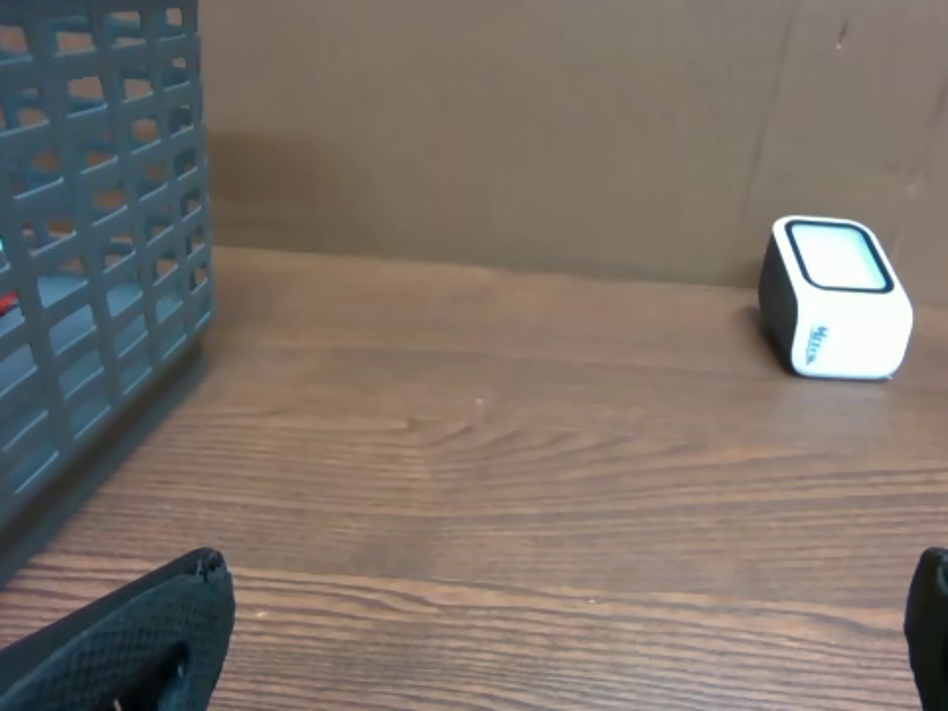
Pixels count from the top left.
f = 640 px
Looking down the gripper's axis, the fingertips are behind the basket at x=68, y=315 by 182 millimeters.
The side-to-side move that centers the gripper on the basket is 211 millimeters left.
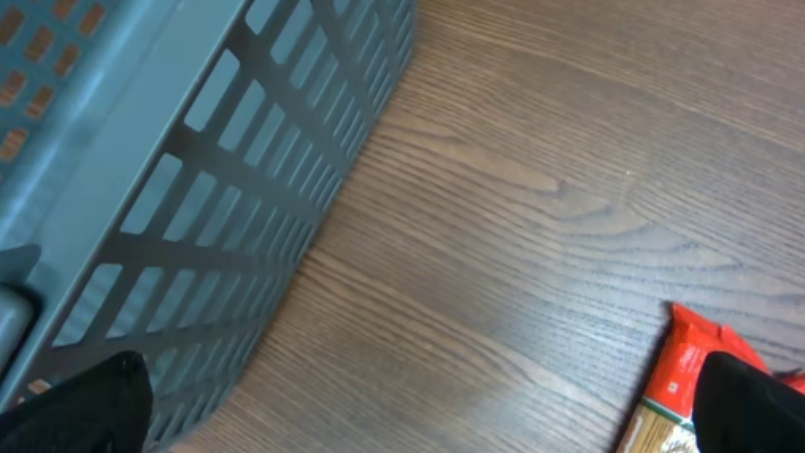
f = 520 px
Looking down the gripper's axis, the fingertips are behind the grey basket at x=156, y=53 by 50 millimeters.
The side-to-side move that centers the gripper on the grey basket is 59 millimeters left.
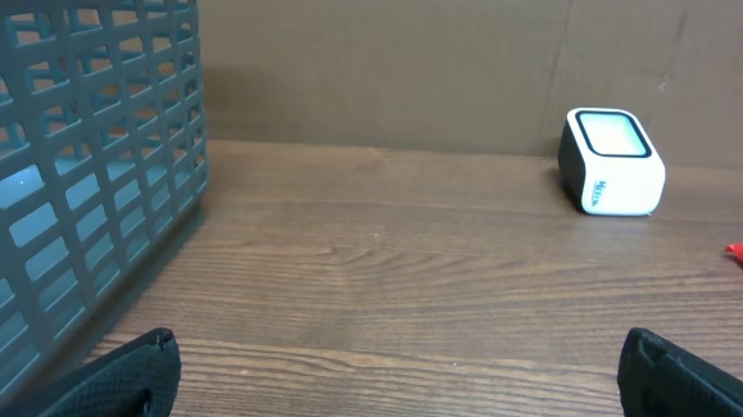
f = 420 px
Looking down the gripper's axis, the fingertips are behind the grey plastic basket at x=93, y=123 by 175 millimeters.
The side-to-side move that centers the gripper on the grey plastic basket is 182 millimeters left.
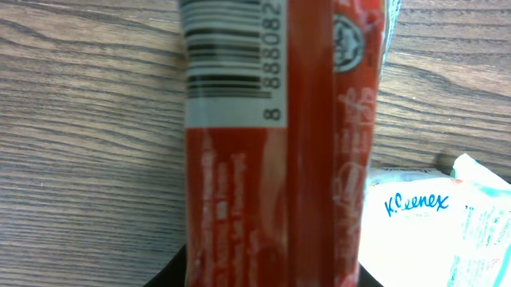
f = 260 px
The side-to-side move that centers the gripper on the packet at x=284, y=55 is 7 millimeters right.
